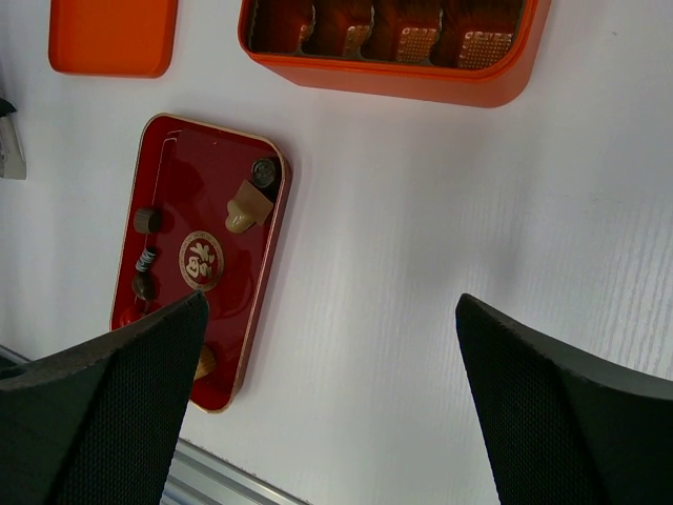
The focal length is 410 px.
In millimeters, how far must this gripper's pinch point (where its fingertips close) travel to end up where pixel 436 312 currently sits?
151

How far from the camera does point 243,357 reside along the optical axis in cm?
34.3

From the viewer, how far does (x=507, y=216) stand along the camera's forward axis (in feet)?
0.84

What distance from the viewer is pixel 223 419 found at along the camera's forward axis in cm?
37.5

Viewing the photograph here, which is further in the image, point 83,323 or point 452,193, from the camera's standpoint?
point 83,323

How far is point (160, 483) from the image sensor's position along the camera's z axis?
0.367 ft

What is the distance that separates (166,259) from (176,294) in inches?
1.38

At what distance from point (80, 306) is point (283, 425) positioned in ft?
0.96

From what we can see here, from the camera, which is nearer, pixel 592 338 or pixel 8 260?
pixel 592 338

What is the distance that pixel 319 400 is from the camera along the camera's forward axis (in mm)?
327

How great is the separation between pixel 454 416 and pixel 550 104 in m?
0.21

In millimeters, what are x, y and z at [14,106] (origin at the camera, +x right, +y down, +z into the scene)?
(-407, -183, 512)

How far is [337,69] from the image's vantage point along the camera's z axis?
250 mm

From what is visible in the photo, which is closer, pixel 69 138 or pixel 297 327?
pixel 297 327

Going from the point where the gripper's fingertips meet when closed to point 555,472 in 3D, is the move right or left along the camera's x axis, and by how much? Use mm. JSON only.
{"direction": "right", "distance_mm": 47}

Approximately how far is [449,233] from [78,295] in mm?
427

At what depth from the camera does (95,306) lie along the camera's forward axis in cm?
45.7

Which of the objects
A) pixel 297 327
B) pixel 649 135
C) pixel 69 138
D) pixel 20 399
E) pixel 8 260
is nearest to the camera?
pixel 20 399

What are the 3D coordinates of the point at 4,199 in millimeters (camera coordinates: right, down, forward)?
(-438, -69, 534)

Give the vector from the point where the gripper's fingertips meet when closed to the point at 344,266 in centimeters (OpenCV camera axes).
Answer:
(0.7, -0.7, 16.2)

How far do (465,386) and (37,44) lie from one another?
59.3 centimetres

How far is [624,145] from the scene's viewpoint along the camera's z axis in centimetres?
22.7

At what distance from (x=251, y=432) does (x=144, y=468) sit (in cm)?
28.1

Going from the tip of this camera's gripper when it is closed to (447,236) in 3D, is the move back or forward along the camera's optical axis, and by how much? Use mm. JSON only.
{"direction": "forward", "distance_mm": 126}

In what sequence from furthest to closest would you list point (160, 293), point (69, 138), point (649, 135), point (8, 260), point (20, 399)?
point (8, 260) → point (69, 138) → point (160, 293) → point (649, 135) → point (20, 399)

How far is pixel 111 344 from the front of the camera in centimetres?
9.4

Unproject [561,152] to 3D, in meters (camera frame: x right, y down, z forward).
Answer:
(0.132, -0.059, 0.242)
